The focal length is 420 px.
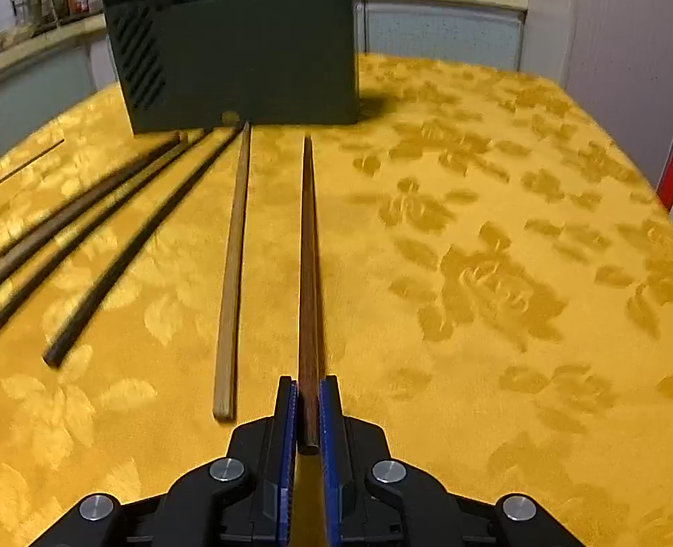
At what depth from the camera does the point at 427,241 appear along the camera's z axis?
20.9 cm

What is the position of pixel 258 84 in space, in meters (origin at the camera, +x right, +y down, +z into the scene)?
(-0.060, -0.152, 0.306)

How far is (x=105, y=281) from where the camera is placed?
0.185 metres

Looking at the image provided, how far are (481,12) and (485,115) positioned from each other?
2.241 ft

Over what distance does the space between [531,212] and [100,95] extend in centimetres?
56.7

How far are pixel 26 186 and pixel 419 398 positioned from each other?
0.360 m

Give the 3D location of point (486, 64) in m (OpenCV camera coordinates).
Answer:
(0.375, -0.514, 0.889)

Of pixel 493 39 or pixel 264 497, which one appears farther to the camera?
pixel 493 39

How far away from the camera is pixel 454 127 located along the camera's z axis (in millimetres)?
327

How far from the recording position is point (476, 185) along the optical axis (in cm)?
25.3

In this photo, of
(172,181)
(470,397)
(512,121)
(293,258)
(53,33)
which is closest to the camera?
(470,397)

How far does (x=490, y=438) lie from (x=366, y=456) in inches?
2.71

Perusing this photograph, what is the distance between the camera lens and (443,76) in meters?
0.456

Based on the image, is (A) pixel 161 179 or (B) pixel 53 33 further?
(B) pixel 53 33

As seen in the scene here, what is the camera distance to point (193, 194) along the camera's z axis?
250mm

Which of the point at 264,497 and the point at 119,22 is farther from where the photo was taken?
the point at 119,22

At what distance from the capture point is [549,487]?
0.112 meters

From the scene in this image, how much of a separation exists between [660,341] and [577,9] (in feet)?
2.296

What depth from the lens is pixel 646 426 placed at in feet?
0.405

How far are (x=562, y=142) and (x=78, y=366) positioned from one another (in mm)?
387

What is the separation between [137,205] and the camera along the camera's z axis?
0.803 feet

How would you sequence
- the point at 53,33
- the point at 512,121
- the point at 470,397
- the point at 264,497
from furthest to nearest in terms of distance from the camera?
1. the point at 53,33
2. the point at 512,121
3. the point at 470,397
4. the point at 264,497

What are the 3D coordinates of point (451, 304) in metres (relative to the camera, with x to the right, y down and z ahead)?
(0.050, 0.013, 0.176)
